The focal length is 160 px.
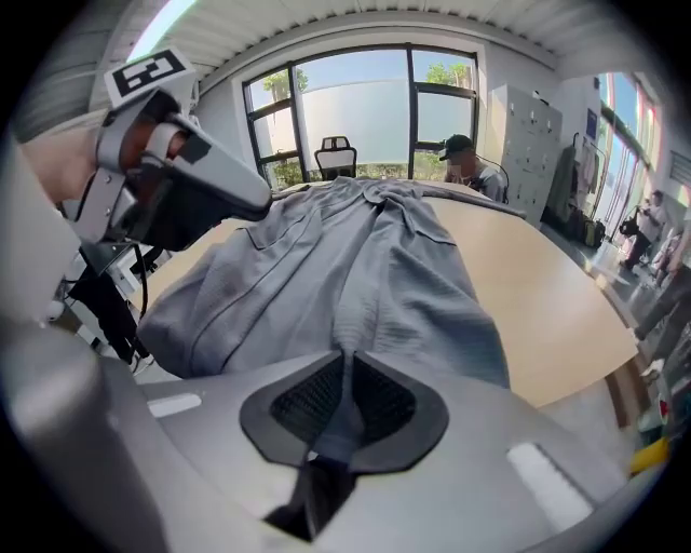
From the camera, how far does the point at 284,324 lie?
144 millimetres

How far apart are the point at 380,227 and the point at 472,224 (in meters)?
0.229

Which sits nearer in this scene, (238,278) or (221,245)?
(238,278)

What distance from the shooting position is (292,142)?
6.736 feet

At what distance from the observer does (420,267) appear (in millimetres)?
169

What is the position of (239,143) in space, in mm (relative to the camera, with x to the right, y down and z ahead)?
(-1755, -2034, 1845)

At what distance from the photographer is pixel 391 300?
0.149m

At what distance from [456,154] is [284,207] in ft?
3.717

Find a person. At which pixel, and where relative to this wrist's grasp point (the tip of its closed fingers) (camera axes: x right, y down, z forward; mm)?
(460, 163), offset (768, -809, 769)

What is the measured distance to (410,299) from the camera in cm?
14.8

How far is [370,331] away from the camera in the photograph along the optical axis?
0.421 ft

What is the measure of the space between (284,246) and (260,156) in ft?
10.283

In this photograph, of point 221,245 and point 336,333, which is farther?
point 221,245

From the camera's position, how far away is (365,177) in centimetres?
67.6

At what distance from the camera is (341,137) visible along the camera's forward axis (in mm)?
1578

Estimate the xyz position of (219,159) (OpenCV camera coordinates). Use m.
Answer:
(-0.089, -0.077, 0.079)

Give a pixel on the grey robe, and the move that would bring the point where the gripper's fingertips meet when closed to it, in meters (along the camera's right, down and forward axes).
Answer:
(356, 269), offset (0.014, -0.056, 0.085)

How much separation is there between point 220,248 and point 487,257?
41.6 centimetres
